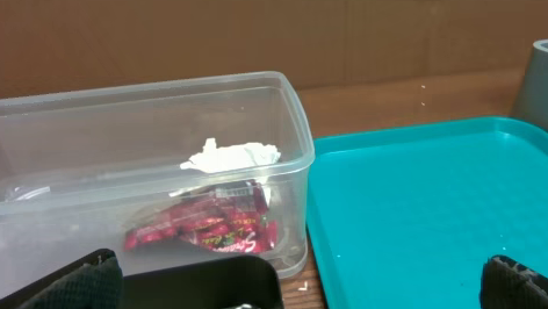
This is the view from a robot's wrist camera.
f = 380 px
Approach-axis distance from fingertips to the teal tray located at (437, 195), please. Roughly 9.5 inches
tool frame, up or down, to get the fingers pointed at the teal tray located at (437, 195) Down
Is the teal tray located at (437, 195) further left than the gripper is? Nope
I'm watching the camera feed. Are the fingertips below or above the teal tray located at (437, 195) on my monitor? Below
